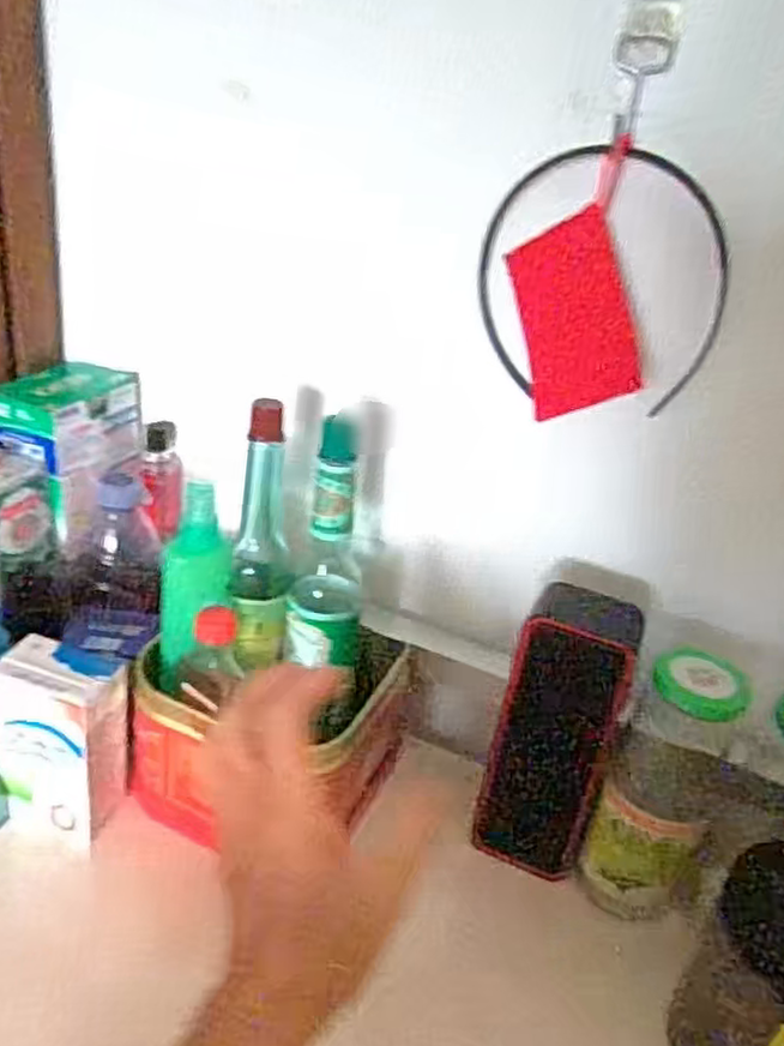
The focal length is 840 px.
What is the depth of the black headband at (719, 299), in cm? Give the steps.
Opposite edges: (647, 150), (649, 416)
Real size ≈ 13.8 cm
Size in pixels = √((649 − 647)² + (416 − 150)²) = 266 px
Distance from the camera = focal length × real size / size in pixels = 840 × 13.8 / 266 = 43.6 cm
